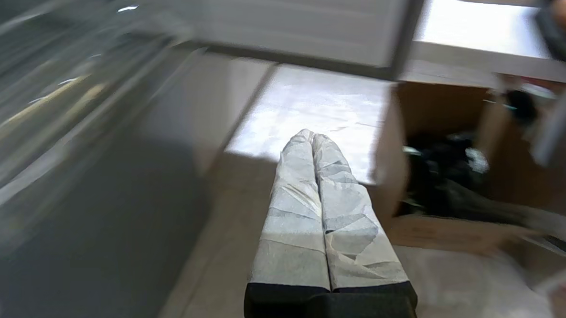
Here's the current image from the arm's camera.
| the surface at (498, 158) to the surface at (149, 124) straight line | 117.4 centimeters |
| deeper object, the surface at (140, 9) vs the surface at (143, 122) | the surface at (143, 122) |
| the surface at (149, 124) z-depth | 76.4 centimeters |
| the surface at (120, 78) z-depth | 59.4 centimeters |
